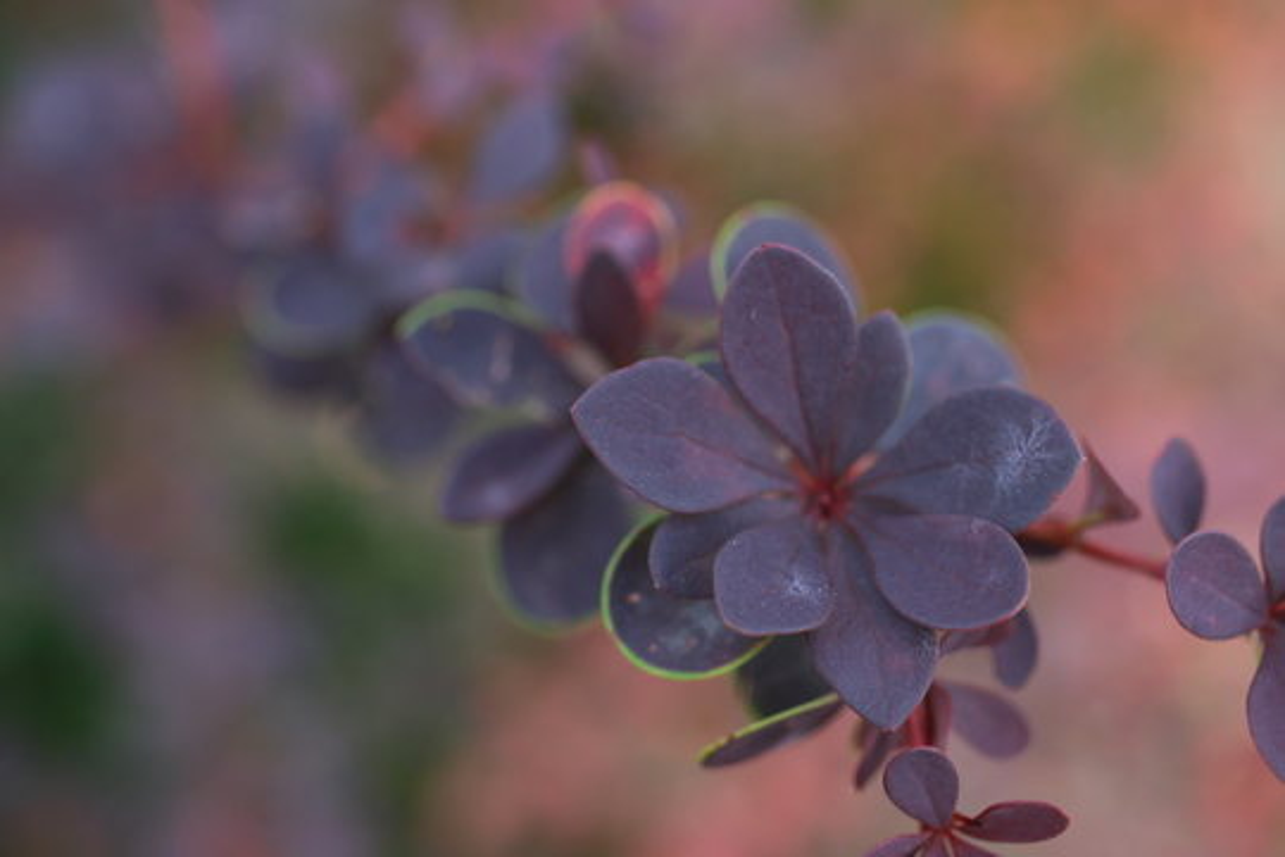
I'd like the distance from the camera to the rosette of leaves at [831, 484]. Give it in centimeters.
19.0
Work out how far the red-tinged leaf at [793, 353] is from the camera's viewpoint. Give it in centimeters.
18.4
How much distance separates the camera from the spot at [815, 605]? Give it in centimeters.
17.4
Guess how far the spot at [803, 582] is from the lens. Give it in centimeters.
17.6
